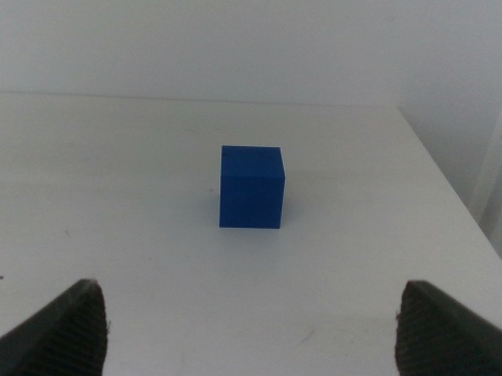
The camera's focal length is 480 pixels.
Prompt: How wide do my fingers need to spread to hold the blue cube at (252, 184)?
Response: 4.9 cm

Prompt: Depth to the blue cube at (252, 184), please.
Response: 37.8 cm

